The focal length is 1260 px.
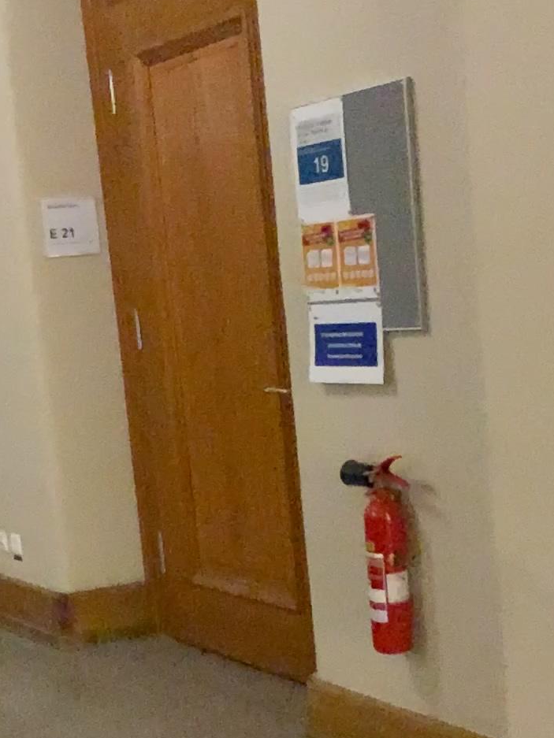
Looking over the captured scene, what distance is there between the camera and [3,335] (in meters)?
4.96

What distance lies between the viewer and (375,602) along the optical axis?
3.33 meters

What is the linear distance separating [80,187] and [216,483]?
4.18 feet

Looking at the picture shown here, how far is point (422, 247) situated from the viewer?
3102 millimetres

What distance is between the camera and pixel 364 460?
10.8ft

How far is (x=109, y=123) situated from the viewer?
486 centimetres

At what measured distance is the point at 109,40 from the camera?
4.81 meters

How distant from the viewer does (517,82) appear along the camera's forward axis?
2639 mm

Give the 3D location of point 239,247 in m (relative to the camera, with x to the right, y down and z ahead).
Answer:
(-0.12, -0.40, 4.22)

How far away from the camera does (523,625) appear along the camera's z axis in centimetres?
276

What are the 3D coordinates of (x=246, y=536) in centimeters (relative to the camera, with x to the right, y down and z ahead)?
(-11, 59, 439)

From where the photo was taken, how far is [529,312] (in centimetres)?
266

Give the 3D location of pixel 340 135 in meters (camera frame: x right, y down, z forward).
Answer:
(0.16, -0.60, 3.25)
